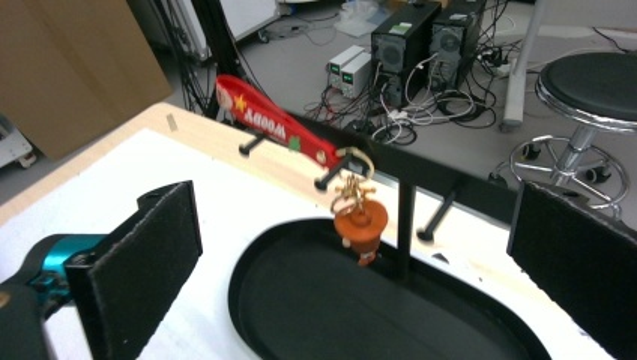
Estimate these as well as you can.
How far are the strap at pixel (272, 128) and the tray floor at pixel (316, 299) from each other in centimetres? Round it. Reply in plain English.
Close to 19 cm.
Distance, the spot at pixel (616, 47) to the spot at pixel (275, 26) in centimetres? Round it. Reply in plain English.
The distance is about 204 cm.
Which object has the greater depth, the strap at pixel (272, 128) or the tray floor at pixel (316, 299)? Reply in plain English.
It would be the tray floor.
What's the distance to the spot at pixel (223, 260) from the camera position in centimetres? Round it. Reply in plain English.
Its depth is about 38 cm.
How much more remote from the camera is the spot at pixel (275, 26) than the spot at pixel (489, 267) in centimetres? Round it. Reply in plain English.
It's 211 cm deeper.
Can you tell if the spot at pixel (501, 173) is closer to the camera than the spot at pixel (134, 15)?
yes
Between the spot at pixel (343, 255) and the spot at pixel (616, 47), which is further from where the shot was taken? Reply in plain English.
The spot at pixel (616, 47) is the more distant one.
